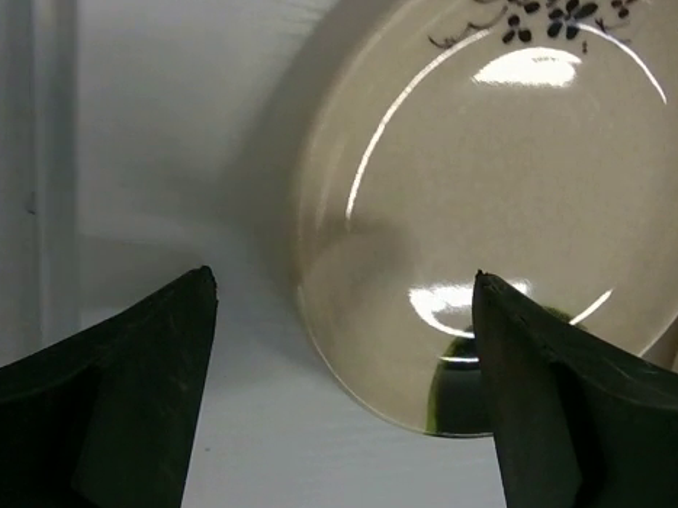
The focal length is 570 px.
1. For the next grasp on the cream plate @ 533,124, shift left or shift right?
right
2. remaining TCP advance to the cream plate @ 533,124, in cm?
~4.8 centimetres
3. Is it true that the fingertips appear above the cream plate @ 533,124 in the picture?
no
